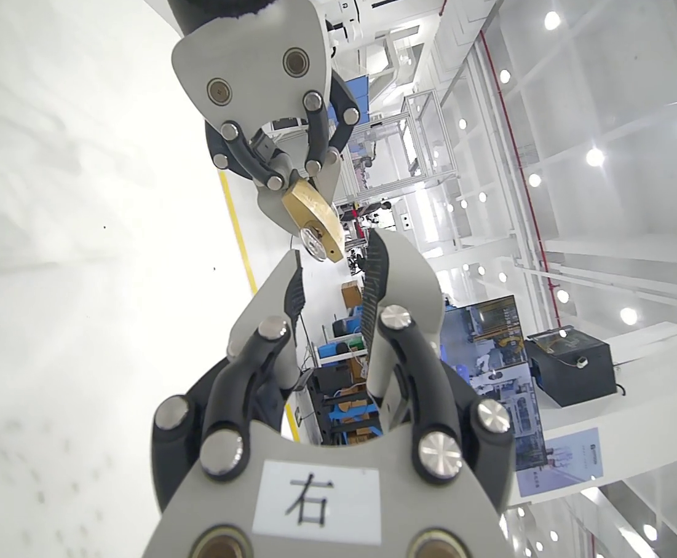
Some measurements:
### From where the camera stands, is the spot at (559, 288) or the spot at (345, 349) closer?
The spot at (345, 349).

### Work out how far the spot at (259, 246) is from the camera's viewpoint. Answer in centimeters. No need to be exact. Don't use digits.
Two hundred sixty-eight centimetres.

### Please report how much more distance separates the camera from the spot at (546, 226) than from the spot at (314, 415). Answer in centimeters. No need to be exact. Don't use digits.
Two hundred seventy-four centimetres.

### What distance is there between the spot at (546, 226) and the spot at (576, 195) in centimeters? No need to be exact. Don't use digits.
Ninety-five centimetres.

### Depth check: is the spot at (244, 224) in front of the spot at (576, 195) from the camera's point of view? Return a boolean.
True

